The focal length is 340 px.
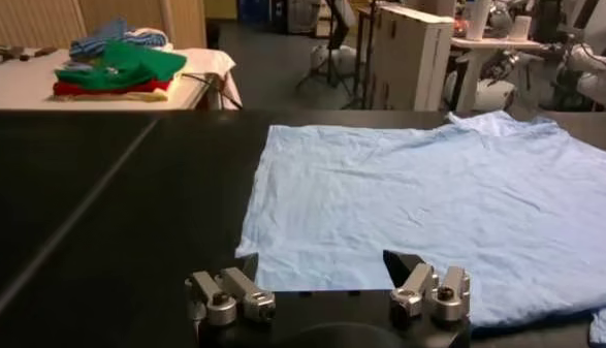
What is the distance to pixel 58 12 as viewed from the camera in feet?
6.12

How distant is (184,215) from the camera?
40.8cm

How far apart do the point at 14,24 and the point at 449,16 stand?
2.52m

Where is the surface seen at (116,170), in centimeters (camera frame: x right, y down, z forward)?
(-26.9, -0.4, 49.0)

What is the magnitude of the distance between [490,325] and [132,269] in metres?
0.33

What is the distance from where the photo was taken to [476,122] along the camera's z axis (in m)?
0.66

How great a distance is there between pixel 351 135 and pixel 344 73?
10.664 ft

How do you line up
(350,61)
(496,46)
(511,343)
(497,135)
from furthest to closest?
(350,61) → (496,46) → (497,135) → (511,343)

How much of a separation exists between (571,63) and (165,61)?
174.1cm

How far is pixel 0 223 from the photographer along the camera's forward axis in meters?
0.39

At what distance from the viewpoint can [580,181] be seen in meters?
0.48

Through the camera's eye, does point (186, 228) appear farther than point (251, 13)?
No

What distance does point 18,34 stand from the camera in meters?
1.80

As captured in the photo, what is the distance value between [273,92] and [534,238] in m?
3.10

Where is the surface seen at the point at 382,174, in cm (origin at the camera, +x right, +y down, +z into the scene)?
(11.5, 0.0, 48.9)

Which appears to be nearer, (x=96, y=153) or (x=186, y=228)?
(x=186, y=228)

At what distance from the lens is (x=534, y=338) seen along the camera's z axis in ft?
0.91

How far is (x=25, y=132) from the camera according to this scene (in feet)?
1.93

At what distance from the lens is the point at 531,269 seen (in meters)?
0.34

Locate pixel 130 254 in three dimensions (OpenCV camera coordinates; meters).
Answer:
(-0.179, 0.083, 0.352)

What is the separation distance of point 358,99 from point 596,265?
273.2 centimetres

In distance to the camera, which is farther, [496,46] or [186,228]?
[496,46]

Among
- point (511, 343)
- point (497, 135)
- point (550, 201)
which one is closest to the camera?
point (511, 343)
